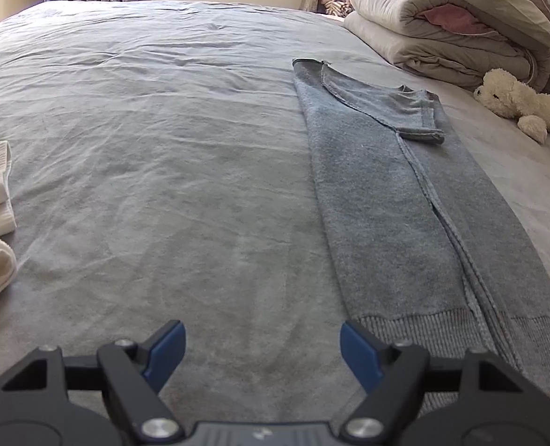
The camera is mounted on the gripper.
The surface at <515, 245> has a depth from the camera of 26.9 centimeters.
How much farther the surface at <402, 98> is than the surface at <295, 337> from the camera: 32.2 centimeters.
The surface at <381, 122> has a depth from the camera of 40.7 centimeters.
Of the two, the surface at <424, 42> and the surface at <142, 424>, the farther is the surface at <424, 42>.
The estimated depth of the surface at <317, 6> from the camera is 209.8 centimeters.
